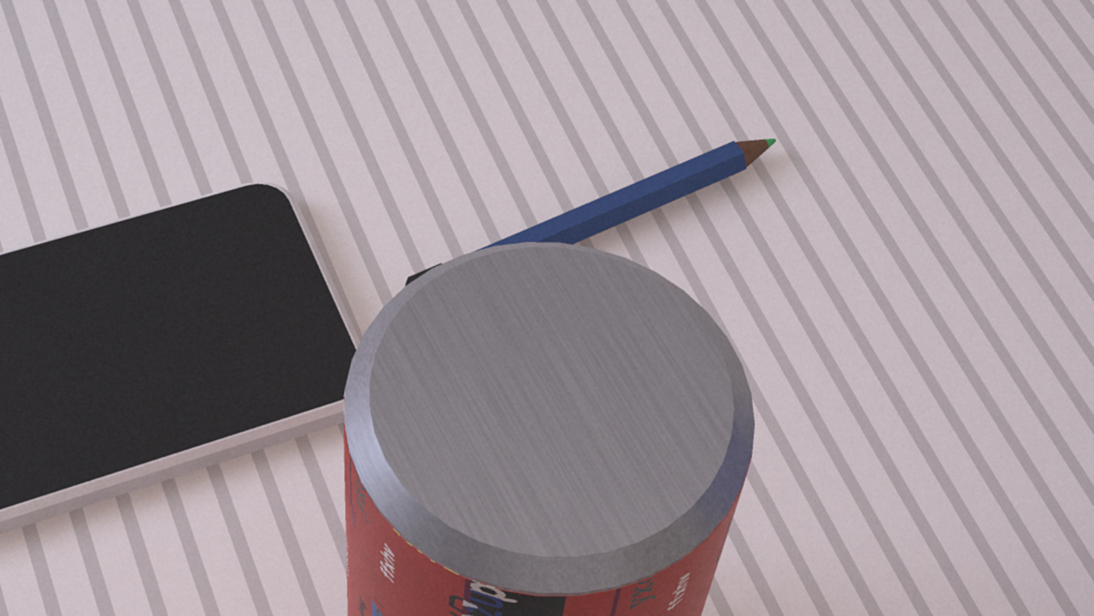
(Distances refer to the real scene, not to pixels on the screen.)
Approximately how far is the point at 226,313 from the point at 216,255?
1.7 cm

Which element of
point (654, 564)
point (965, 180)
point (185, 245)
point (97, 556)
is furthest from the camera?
point (965, 180)

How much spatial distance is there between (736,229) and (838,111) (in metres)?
0.05

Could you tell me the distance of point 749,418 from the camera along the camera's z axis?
11.94 inches

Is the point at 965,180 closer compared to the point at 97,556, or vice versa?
the point at 97,556

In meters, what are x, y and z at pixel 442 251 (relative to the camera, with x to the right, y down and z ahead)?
(-0.026, -0.014, 0.466)

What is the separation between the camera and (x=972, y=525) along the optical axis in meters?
0.43

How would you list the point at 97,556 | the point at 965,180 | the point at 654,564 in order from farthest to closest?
the point at 965,180 → the point at 97,556 → the point at 654,564

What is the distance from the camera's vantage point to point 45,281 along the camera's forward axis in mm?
442

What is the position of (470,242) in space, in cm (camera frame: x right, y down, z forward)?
(-1.9, -1.6, 46.8)

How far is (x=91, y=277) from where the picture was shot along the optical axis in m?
0.44

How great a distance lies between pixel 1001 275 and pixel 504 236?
125 mm

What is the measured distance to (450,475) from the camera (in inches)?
11.40

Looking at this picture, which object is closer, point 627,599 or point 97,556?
point 627,599

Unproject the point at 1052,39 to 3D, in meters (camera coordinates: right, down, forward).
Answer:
(0.140, -0.074, 0.524)

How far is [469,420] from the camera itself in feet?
0.97

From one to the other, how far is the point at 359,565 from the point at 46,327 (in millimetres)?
149

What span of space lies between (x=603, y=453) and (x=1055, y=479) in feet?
0.61

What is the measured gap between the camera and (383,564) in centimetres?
30.2

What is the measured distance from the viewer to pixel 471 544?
28.4 cm

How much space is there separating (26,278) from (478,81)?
0.424ft

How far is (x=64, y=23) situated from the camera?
49.9cm

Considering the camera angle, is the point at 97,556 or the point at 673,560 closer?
the point at 673,560
